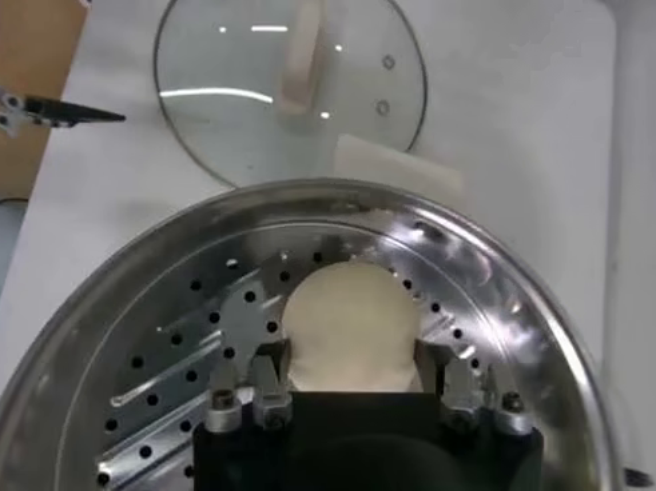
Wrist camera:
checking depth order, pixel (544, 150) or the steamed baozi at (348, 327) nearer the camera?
The steamed baozi at (348, 327) is closest.
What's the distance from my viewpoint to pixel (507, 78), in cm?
The camera is 50.0 cm from pixel (507, 78).
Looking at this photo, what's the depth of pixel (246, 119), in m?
0.436 m or so.
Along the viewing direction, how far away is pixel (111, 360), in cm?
Approximately 22.9 cm.
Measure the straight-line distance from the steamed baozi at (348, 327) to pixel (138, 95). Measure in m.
About 0.331 m, straight-line.
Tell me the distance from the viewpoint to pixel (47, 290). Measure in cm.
Maybe 37.8 cm.
